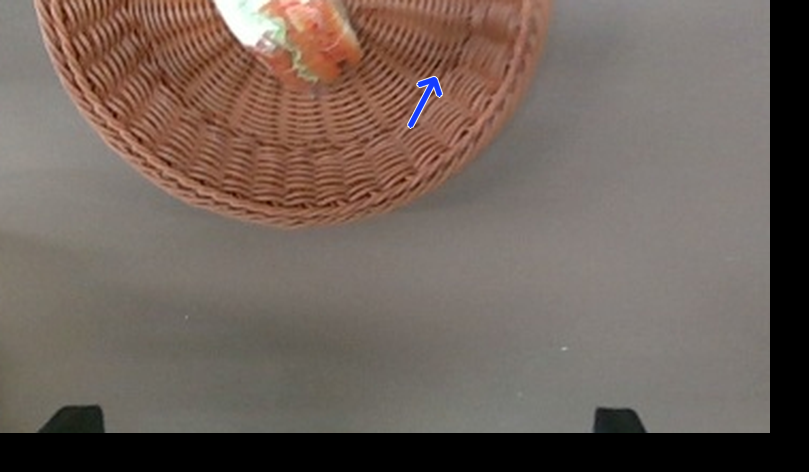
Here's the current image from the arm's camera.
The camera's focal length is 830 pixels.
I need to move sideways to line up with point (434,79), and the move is 1.0in to the right.
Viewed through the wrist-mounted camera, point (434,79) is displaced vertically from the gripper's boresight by 1.6in up.
